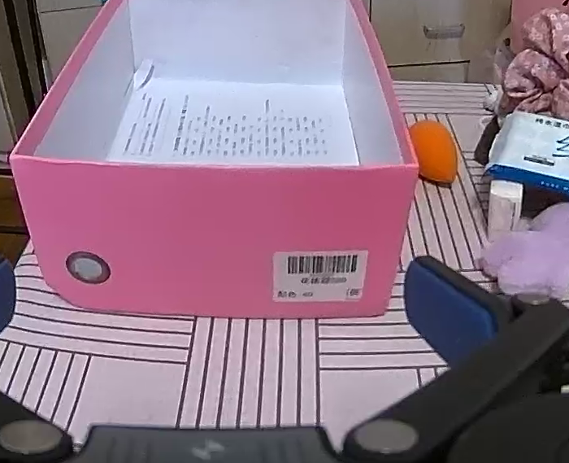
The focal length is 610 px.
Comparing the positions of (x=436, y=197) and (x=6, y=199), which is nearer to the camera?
(x=436, y=197)

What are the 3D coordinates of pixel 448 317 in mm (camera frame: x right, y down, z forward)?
(33, 18, 121)

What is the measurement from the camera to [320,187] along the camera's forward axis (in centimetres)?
28.8

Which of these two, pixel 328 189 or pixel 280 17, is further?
pixel 280 17

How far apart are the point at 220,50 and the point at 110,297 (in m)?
0.28

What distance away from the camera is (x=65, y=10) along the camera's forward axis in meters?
1.12

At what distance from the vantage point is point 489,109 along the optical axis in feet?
1.76

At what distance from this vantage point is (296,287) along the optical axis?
335 mm

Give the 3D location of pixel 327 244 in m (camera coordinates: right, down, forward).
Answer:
(0.022, 0.007, 0.313)

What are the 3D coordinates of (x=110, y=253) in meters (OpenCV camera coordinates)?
(-0.093, 0.013, 0.319)

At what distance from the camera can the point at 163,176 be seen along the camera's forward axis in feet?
0.93

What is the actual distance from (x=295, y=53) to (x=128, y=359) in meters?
0.33

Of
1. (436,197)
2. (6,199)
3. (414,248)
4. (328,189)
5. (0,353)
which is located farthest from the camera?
(6,199)

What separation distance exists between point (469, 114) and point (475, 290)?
45.4cm

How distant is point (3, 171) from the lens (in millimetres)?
1498

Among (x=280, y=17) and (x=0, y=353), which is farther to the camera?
(x=280, y=17)

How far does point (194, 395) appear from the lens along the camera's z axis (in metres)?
0.31

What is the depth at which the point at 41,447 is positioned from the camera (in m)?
0.06

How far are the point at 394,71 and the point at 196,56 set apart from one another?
89.0 centimetres

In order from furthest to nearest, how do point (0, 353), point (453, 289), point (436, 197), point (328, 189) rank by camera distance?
point (436, 197), point (0, 353), point (328, 189), point (453, 289)

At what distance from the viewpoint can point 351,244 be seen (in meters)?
0.31

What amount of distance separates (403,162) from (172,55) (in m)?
0.31

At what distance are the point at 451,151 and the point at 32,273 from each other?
30.9 cm
